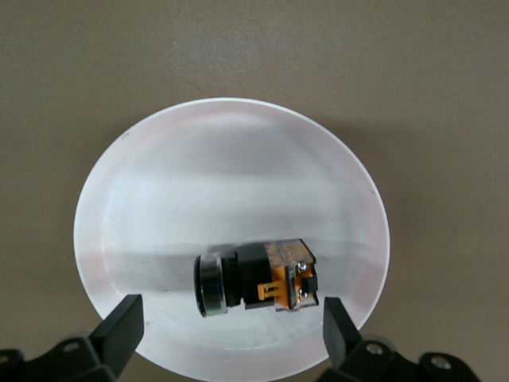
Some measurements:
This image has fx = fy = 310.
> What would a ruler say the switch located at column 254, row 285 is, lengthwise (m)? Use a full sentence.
In real life, the switch located at column 254, row 285 is about 0.066 m long.
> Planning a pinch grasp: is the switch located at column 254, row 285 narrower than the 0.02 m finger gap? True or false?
false
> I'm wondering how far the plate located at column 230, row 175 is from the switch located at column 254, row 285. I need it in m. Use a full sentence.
As the crow flies, the switch located at column 254, row 285 to the plate located at column 230, row 175 is 0.064 m.
